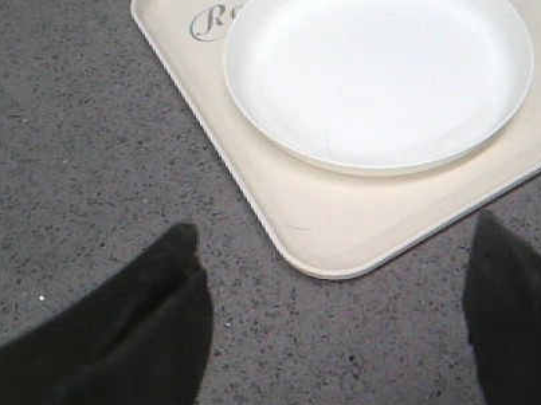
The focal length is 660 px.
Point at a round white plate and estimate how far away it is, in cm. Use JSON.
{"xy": [379, 63], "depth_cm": 40.4}
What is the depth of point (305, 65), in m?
0.405
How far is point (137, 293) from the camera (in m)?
0.087
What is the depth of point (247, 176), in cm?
35.3
